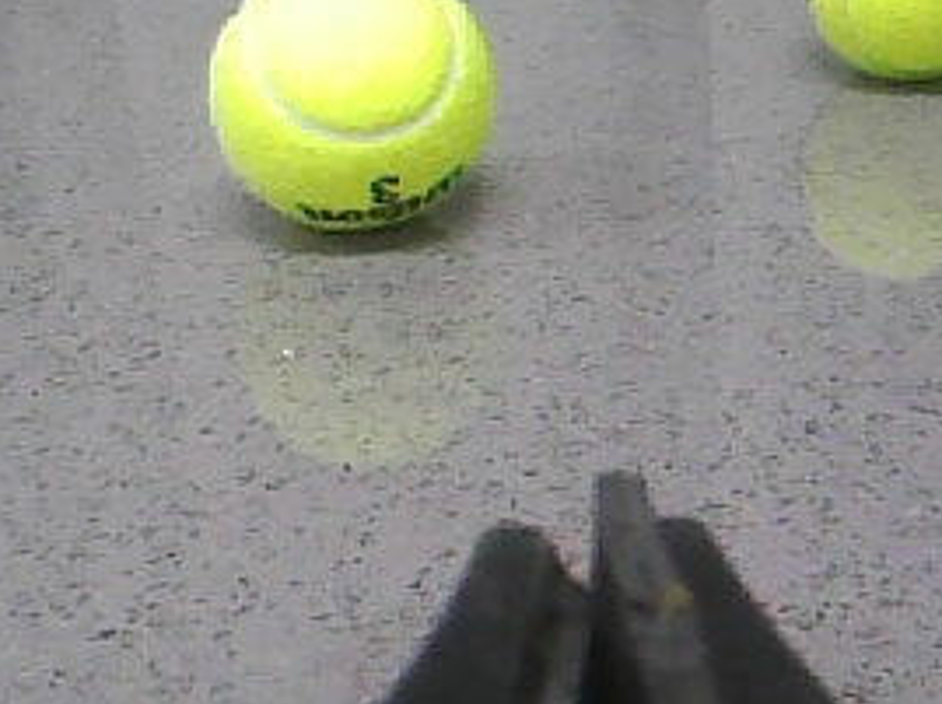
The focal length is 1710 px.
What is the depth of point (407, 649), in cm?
27.3
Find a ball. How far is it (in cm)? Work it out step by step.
Position in the image: (348, 85)
Edges: (208, 92), (495, 92)
Size in the image = 495 − 208 = 287 px
Real size ≈ 7.0 cm
Distance = focal length × real size / size in the image = 1710 × 7.0 / 287 = 41.7 cm
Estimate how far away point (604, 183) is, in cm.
47.1
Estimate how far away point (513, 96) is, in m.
0.55
